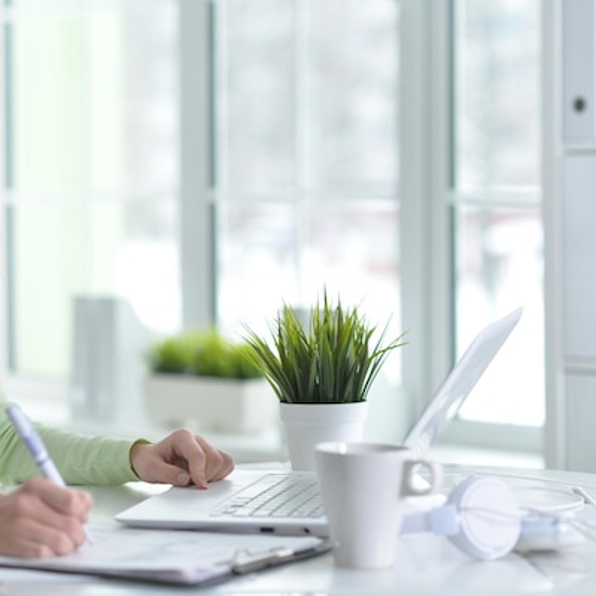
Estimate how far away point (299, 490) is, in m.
2.410
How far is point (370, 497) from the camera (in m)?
2.178
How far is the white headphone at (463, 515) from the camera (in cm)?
223.3
